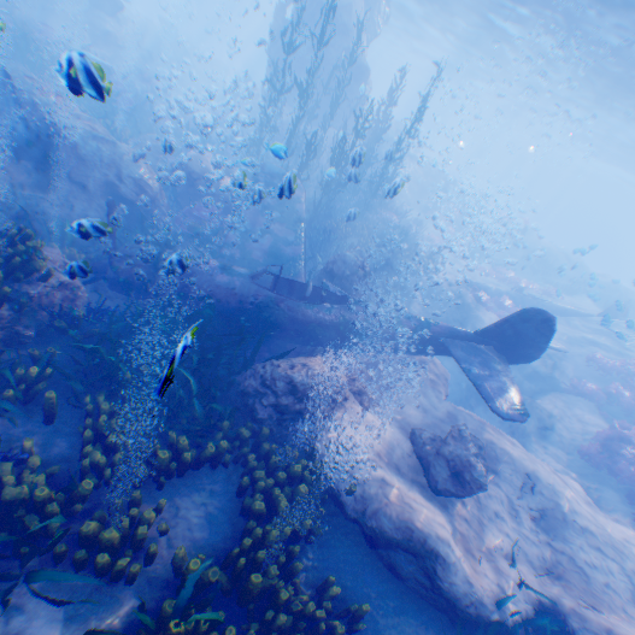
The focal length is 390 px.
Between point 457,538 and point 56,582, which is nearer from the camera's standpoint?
point 56,582

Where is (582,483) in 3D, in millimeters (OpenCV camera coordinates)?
(8697, 5464, 11894)

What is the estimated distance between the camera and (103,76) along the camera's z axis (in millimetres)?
4916

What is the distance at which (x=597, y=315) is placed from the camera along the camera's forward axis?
22.5 m

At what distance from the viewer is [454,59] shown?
39584 mm

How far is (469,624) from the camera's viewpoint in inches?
227

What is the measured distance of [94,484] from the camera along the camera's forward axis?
5.34 metres

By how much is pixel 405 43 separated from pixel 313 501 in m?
53.4

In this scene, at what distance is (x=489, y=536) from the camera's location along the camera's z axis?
22.9ft

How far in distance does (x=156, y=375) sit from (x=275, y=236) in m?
7.01

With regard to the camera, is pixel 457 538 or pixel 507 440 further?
pixel 507 440

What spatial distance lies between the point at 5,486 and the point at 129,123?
62.4ft

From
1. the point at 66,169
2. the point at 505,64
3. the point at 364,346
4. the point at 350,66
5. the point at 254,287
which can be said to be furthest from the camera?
the point at 505,64

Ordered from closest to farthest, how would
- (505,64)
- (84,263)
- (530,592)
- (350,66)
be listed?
1. (84,263)
2. (530,592)
3. (350,66)
4. (505,64)

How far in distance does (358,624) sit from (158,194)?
11.8 meters

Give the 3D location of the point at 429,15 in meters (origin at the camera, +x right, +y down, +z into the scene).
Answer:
(8.58, -22.76, 29.83)

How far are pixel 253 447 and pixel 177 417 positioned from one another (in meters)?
1.43

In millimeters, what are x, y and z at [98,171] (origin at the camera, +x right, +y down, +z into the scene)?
(-5928, -3929, 11070)

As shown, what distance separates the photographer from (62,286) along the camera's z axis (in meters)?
7.45

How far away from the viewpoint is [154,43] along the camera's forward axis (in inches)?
1476

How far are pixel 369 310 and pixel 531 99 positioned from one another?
41.0 m

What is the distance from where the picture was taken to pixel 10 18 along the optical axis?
1695 cm

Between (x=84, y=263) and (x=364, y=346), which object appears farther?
(x=364, y=346)
